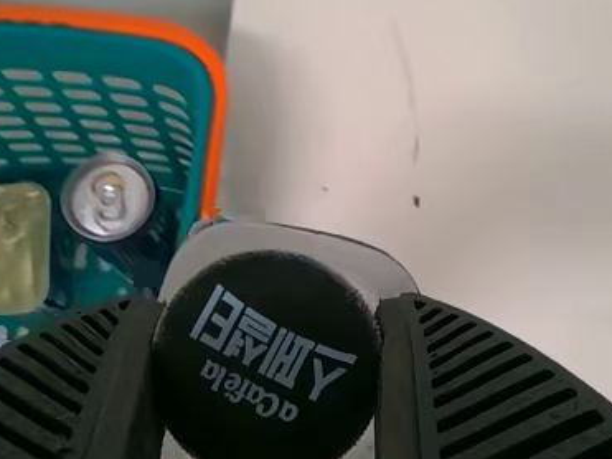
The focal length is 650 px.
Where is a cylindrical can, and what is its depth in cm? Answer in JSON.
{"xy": [114, 210], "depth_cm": 37.8}
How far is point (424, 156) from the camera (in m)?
0.41
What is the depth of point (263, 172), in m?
0.40
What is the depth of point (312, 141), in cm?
40.8
